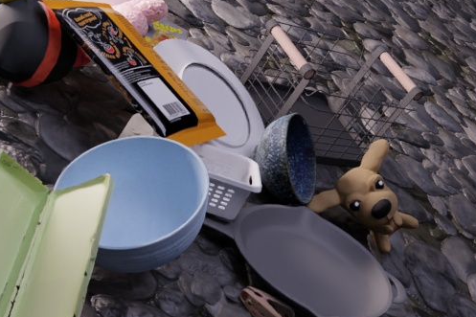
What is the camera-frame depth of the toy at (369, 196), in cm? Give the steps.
Opposite edges: (310, 209), (386, 139)
Physical size across the line of sight ~ 13.1 cm
Apparent size = sqrt((386 - 310)**2 + (209 - 139)**2) = 103 px
Focal length ~ 880 px
Depth = focal length * physical size / apparent size = 880 * 13.1 / 103 = 111.9 cm
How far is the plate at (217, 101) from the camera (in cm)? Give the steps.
Opposite edges: (177, 39), (250, 158)
Physical size across the line of sight ~ 17.6 cm
Apparent size = sqrt((250 - 177)**2 + (158 - 39)**2) = 140 px
Depth = focal length * physical size / apparent size = 880 * 17.6 / 140 = 110.6 cm
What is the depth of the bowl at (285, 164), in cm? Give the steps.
Opposite edges: (291, 112), (291, 204)
Physical size across the line of sight ~ 11.4 cm
Apparent size = 204 - 112 = 92 px
Depth = focal length * physical size / apparent size = 880 * 11.4 / 92 = 109.0 cm
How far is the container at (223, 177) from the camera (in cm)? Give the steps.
Opposite edges: (226, 148), (226, 221)
Physical size across the line of sight ~ 8.0 cm
Apparent size = 221 - 148 = 73 px
Depth = focal length * physical size / apparent size = 880 * 8.0 / 73 = 96.4 cm
